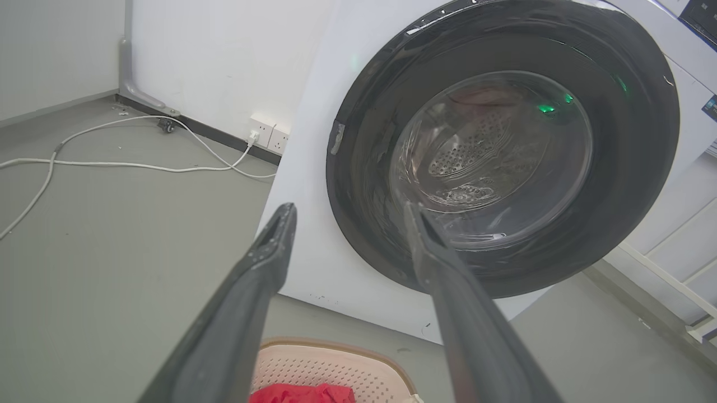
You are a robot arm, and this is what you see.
### Report the point-to-point distance between the spot at pixel x=200, y=302 and the spot at pixel x=184, y=47. (in mm) Tell me briefly.
The distance from the spot at pixel x=200, y=302 to the spot at pixel x=184, y=47 is 872 mm.

### Where in the image can you see any wall sockets?
x=270, y=136

